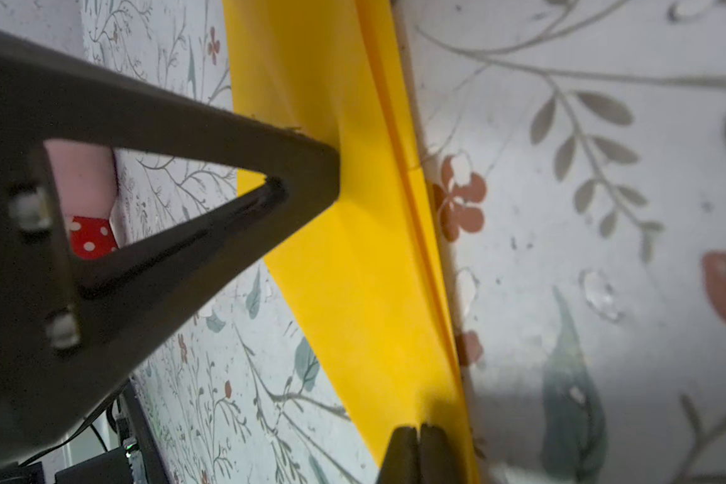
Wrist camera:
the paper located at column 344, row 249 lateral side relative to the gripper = Left.
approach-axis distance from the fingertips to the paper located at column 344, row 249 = 3.9 centimeters.
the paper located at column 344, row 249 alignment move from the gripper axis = Left by 2.0 centimeters, up by 2.6 centimeters.
